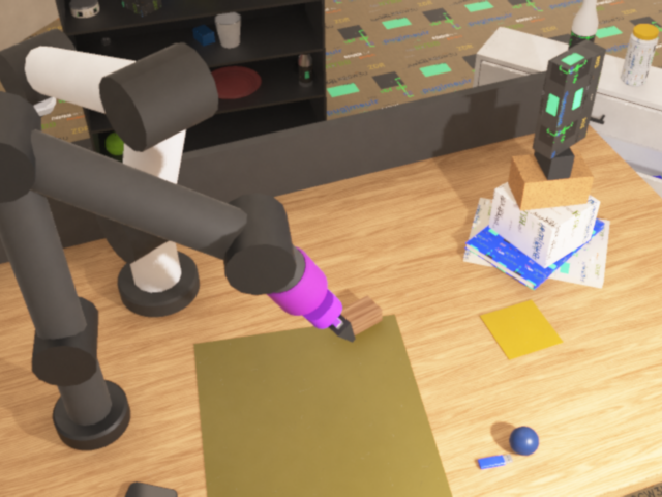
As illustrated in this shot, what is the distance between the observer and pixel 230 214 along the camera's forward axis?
100.9cm

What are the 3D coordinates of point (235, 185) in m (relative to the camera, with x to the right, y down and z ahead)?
(-0.180, -0.118, 1.621)

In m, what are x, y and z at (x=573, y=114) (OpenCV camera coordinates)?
(0.379, -0.209, 1.355)

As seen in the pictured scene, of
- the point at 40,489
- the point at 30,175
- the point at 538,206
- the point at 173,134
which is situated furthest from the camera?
the point at 538,206

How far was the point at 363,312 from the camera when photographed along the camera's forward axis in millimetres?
1419

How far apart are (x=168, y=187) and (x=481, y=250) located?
27.67 inches

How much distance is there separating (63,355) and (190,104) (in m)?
0.367

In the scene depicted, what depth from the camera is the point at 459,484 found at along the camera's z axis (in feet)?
4.003

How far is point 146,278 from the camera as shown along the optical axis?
1.424 m

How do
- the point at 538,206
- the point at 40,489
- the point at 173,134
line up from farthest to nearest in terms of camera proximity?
1. the point at 538,206
2. the point at 40,489
3. the point at 173,134

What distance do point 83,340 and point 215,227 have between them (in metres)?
0.279

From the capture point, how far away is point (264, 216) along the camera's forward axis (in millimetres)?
1022

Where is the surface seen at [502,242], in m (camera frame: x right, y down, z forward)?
(0.303, -0.010, 1.534)

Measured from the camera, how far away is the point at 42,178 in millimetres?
937

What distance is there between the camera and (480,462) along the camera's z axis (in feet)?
4.058

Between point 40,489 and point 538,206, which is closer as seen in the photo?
point 40,489

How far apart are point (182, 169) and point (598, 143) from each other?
0.850 meters

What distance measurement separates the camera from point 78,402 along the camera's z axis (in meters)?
1.218

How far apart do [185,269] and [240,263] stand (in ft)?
1.656

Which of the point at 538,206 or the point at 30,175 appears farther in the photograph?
the point at 538,206

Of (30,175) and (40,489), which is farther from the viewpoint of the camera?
(40,489)

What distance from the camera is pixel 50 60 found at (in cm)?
136.4

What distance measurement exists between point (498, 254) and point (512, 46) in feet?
3.276
